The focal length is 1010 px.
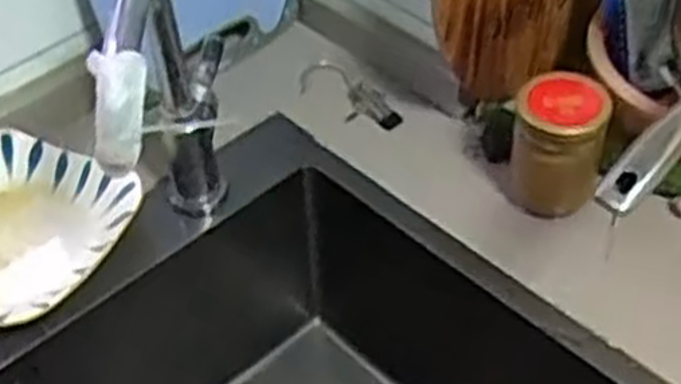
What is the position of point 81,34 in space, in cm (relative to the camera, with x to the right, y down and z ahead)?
(-23.7, -14.4, 91.8)

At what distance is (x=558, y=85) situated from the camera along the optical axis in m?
0.81

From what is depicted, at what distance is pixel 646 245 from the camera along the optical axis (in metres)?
0.81

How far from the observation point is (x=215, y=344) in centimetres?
106.5

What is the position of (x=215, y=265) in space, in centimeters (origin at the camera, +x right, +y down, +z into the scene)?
(-12.6, 7.4, 101.5)

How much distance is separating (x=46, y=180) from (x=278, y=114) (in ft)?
0.72

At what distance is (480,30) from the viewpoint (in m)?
0.84

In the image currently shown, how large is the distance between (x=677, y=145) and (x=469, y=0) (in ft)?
0.69

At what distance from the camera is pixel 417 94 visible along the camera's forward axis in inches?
37.05

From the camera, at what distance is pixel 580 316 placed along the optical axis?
0.77 m

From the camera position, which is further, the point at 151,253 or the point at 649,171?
the point at 151,253

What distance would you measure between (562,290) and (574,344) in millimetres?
46

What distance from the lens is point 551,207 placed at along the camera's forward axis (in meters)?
0.84

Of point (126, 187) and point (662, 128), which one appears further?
point (126, 187)

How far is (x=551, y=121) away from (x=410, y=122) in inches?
6.86

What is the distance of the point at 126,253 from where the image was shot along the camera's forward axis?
2.746ft

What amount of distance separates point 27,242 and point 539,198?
430mm

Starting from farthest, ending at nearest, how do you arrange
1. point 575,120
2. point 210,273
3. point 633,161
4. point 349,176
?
point 210,273, point 349,176, point 575,120, point 633,161

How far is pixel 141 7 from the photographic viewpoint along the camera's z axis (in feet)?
2.12

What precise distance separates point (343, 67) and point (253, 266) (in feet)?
0.71

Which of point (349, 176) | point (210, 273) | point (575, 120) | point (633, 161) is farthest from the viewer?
point (210, 273)

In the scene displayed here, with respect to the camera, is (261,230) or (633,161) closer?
(633,161)

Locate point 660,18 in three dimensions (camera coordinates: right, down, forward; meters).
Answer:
(0.288, -0.157, 0.924)
